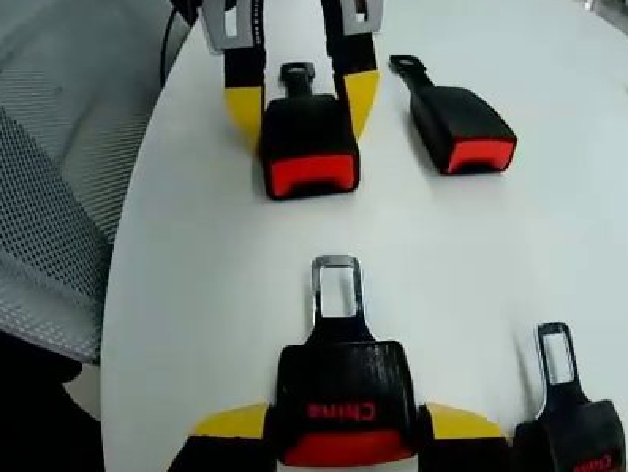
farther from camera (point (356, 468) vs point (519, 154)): point (519, 154)
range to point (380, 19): 15.5 cm
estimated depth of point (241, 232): 17.4 cm
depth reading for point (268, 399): 12.3 cm
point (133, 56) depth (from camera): 28.1 cm
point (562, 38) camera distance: 36.2 cm
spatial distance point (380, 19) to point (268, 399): 19.6 cm
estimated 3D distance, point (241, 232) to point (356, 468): 12.6 cm
